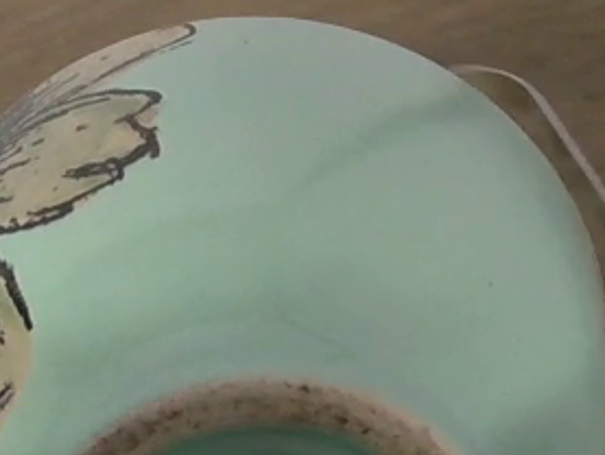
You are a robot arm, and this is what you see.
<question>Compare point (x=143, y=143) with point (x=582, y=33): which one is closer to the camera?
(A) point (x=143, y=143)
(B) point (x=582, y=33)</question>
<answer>(A)</answer>
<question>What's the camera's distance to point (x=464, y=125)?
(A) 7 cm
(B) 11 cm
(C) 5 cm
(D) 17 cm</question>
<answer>(B)</answer>
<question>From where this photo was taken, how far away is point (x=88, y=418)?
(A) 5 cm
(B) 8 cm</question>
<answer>(B)</answer>
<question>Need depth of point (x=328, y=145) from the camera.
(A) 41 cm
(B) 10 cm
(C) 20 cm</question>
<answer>(B)</answer>
